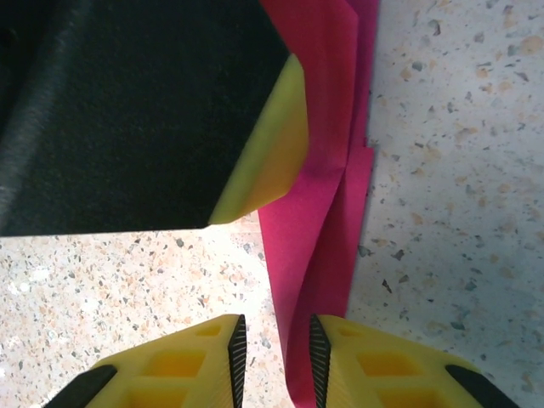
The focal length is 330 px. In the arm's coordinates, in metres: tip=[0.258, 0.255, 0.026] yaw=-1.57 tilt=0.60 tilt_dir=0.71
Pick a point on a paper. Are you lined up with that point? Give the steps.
Paper: pixel (310, 229)
Spot straight below the gripper: (298, 312)
Offset right in the image ≈ 0.005 m
Offset up in the image ≈ 0.027 m
Image right, in the arm's axes = (cos(yaw), sin(yaw)) = (cos(-1.57), sin(-1.57)) = (0.001, -1.000)
Image up, in the arm's axes = (-sin(yaw), cos(yaw)) = (1.000, 0.001)
Move = offset right × image right + offset up × image up = 0.005 × (0.001, -1.000) + 0.027 × (1.000, 0.001) = (0.027, -0.005) m
New position = tip + move = (0.258, 0.255) + (0.027, -0.005) = (0.285, 0.250) m
Distance to move = √(0.027² + (-0.005)²) = 0.027 m
Lined up (within 0.02 m)? 0.027 ≥ 0.02, so no
